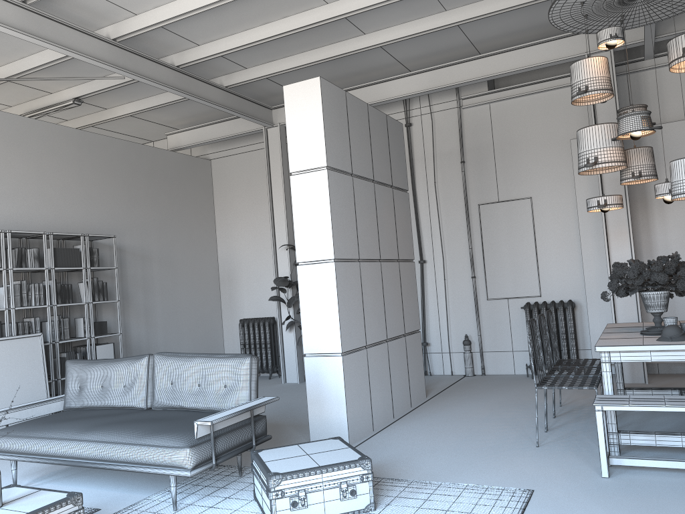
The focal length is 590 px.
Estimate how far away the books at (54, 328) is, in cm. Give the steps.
Edges: (53, 316), (53, 341)
True size ~ 29.2 cm
Apparent size = 341 - 316 = 25 px
Distance = focal length * true size / apparent size = 590 * 29.2 / 25 = 689.1 cm
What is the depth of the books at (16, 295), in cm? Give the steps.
Edges: (14, 283), (14, 307)
True size ~ 26.6 cm
Apparent size = 307 - 283 = 24 px
Distance = focal length * true size / apparent size = 590 * 26.6 / 24 = 653.9 cm
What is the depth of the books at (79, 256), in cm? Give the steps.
Edges: (77, 245), (79, 267)
True size ~ 27.2 cm
Apparent size = sqrt((79 - 77)**2 + (267 - 245)**2) = 22 px
Distance = focal length * true size / apparent size = 590 * 27.2 / 22 = 729.5 cm
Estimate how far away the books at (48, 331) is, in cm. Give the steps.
Edges: (46, 321), (48, 342)
True size ~ 25.4 cm
Apparent size = sqrt((48 - 46)**2 + (342 - 321)**2) = 21 px
Distance = focal length * true size / apparent size = 590 * 25.4 / 21 = 713.6 cm
